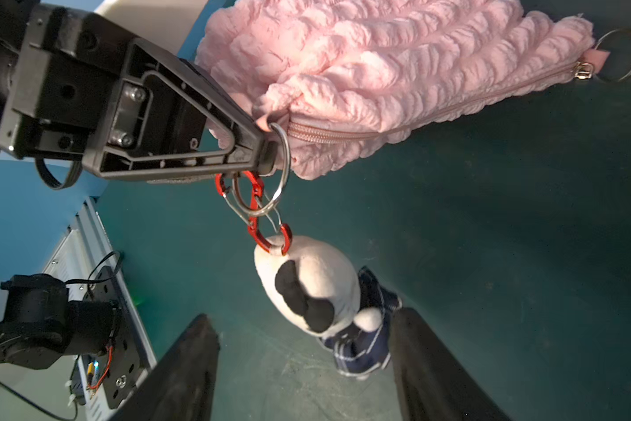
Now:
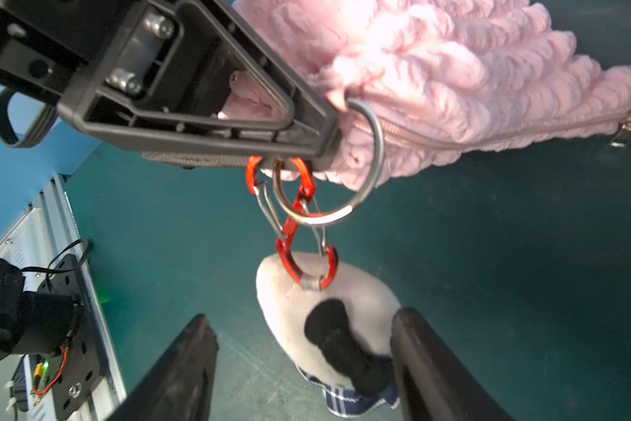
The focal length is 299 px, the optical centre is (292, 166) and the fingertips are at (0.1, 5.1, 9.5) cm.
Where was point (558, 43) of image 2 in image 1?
[496, 13]
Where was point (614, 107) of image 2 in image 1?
[556, 62]
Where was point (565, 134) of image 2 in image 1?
[518, 93]
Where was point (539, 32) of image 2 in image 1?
[480, 4]
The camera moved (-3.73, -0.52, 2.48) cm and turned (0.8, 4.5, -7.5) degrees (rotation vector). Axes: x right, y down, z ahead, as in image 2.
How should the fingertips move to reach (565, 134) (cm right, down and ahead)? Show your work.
Match in image 1: (518, 93)
Lens distortion: small
With the camera's turn undone = (518, 93) rotated by (-0.8, -4.5, 7.5) degrees = (489, 128)
Shift in x = 489 - 565 = -76 px
Pixels from centre = 489 - 292 = 197 px
Depth = (focal length · move right - pixels from centre · move ahead) / shift = (299 · (-3.73) - 197 · 2.48) / (-76) = (-1115.27 - 488.56) / (-76) = -1603.83 / (-76) = 21.1 cm
Right of the camera ≈ 19.3 cm
Down from the camera ≈ -2.1 cm
Offset = (right, down, depth) - fingertips = (19.3, -2.1, 21.1) - (0.1, 5.1, 9.5) = (19.2, -7.2, 11.6) cm
Between the fingers? no
